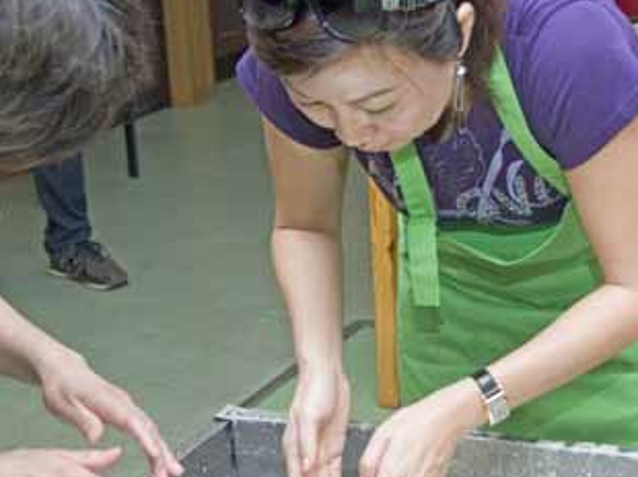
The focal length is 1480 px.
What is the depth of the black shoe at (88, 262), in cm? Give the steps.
Edges: (50, 257), (126, 285)
Actual size across the line of sight ≈ 24.3 cm
Size in pixels = √((126 − 50)² + (285 − 257)²) = 81 px
Depth = focal length × actual size ÷ size in pixels = 1480 × 24.3 ÷ 81 = 444.0 cm
